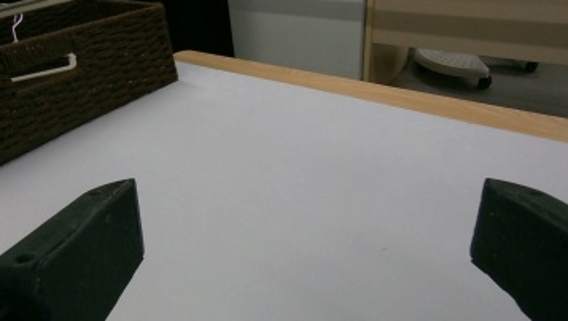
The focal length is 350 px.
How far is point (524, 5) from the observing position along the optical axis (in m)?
1.154

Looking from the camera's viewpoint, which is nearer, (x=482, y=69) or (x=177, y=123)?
(x=177, y=123)

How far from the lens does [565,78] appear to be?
1756 mm

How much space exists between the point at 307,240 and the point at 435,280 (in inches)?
3.73

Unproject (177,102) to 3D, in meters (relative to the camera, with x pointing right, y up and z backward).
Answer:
(-0.156, 0.085, -0.504)

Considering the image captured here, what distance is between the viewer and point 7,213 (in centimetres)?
32.8

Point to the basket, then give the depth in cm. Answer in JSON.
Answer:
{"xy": [34, 73], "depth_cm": 40.3}

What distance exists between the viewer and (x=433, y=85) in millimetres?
1818

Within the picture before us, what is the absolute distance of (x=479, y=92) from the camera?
170.6 centimetres

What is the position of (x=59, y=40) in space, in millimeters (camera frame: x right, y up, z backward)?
(-269, 144, -407)

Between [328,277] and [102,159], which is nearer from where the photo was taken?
[328,277]

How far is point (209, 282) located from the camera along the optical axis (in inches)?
9.84

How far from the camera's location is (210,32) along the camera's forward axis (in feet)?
5.384

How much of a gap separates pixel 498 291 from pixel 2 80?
0.507 metres

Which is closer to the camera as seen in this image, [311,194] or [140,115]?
[311,194]

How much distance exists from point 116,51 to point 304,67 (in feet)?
4.313

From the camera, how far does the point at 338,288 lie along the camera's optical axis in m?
0.239

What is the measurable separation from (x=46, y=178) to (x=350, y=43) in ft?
4.522
